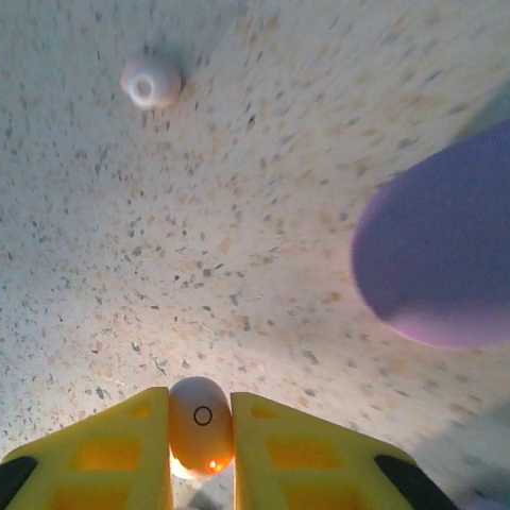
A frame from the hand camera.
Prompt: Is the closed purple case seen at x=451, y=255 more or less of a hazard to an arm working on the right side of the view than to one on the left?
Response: more

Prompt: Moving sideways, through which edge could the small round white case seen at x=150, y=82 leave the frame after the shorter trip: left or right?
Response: left

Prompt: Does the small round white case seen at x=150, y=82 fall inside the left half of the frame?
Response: yes

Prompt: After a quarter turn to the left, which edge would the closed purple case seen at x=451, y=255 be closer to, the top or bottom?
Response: top

